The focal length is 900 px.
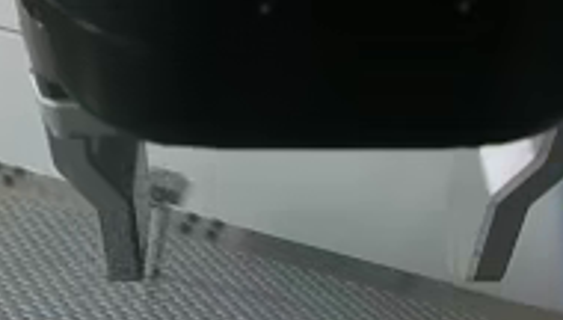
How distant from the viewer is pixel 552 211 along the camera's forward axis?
1395 millimetres

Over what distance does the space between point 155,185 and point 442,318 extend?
0.327 metres

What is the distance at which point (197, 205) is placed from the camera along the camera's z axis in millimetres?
1510

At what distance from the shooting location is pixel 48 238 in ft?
2.913

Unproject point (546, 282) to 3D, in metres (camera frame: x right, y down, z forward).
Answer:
(0.417, 0.194, 1.432)

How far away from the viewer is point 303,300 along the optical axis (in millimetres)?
880

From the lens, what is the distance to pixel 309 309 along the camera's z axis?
0.866m

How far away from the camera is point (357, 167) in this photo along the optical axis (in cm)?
143.5

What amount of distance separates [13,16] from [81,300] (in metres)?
0.836

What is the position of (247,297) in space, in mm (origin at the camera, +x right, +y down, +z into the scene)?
(-33, 133, 861)

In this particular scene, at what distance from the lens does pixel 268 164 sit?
4.789ft

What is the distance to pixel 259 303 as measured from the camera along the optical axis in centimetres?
85.4

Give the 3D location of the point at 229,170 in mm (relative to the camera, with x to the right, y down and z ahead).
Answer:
(-85, 17, 1477)

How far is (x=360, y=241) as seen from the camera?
147.5 cm

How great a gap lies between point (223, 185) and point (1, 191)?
562 millimetres
